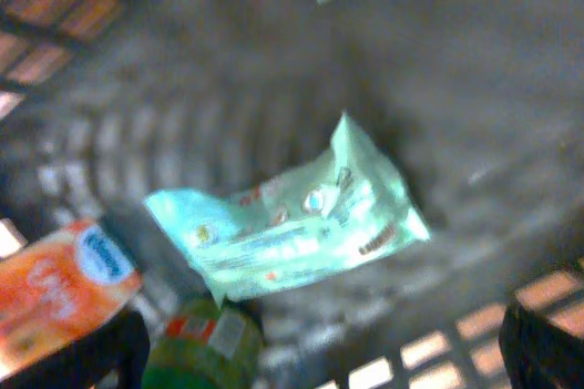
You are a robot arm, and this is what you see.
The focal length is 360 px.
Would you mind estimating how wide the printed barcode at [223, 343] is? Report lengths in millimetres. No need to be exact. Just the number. 15
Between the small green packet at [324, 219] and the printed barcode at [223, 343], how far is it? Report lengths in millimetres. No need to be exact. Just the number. 85
